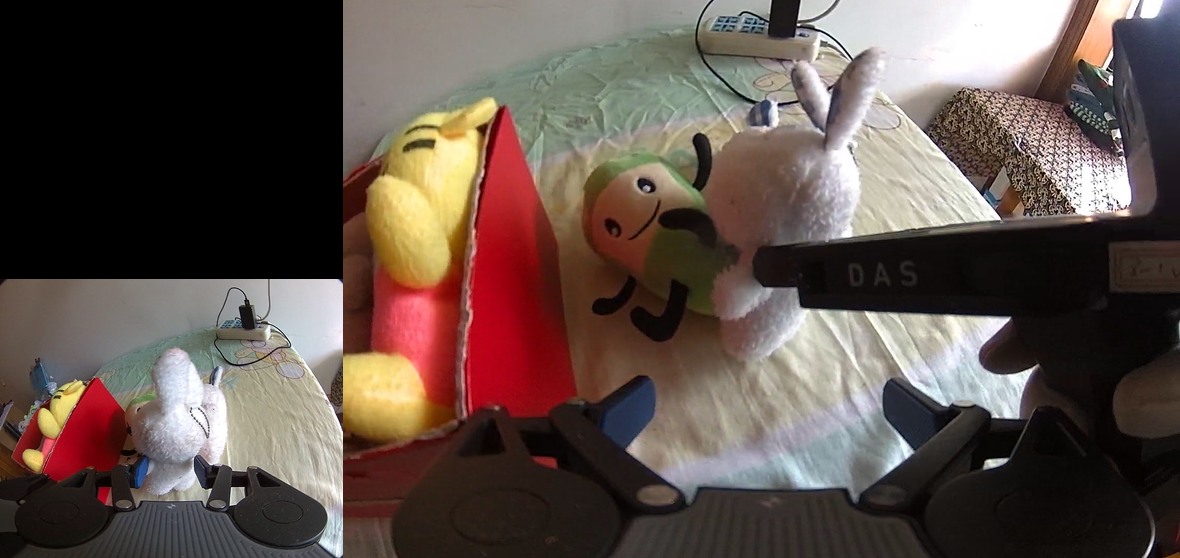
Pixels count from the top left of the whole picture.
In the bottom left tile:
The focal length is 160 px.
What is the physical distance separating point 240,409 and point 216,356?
0.20m

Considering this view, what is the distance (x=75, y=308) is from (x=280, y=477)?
85.6cm

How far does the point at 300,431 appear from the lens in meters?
0.18

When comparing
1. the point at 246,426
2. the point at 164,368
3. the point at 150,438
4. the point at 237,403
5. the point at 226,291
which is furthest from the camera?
the point at 226,291

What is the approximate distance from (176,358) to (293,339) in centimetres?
68.2

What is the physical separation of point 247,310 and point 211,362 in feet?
0.59

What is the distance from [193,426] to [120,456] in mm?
215

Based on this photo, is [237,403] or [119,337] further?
[119,337]

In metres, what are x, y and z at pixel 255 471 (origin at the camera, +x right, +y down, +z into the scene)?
(0.049, 0.031, 0.081)

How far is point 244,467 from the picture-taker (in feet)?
0.63

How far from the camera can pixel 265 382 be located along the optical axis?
0.27 metres

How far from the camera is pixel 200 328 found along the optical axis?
53.5 cm

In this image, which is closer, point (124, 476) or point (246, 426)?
point (124, 476)

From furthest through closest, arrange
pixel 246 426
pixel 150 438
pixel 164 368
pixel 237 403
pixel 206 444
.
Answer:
pixel 237 403 > pixel 246 426 > pixel 206 444 > pixel 150 438 > pixel 164 368

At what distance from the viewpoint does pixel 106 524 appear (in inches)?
1.67

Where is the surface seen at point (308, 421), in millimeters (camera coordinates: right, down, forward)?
(213, 6, 181)

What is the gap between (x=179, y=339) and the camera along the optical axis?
545 millimetres

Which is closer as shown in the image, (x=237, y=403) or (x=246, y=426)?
(x=246, y=426)

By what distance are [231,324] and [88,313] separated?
1.893ft

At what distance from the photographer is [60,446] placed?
6.92 inches

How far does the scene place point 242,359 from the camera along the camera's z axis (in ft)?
1.10

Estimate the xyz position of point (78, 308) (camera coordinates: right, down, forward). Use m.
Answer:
(-0.413, -0.479, 0.484)

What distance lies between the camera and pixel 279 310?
389 mm
